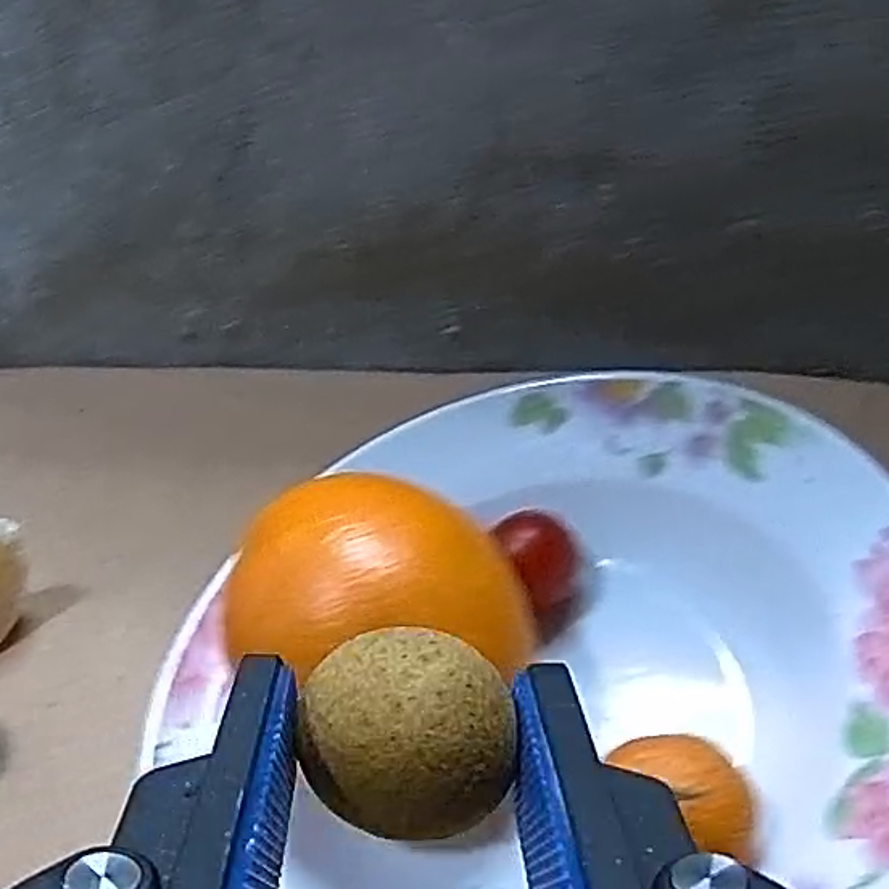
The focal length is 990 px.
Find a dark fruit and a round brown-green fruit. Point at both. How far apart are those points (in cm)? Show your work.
Dark fruit: pixel (559, 559), depth ~ 22.9 cm
Round brown-green fruit: pixel (406, 733), depth ~ 10.4 cm
Offset across the image ~ 3.8 cm
Depth offset = 22.9 - 10.4 = 12.5 cm
Distance = sqrt(offset across the image**2 + depth offset**2) = sqrt(3.8**2 + 12.5**2) = 13.1 cm
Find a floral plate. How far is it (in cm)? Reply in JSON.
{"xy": [765, 603], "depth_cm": 20.7}
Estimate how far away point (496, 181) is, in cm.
25.9
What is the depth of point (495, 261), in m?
0.281
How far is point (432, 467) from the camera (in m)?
0.259
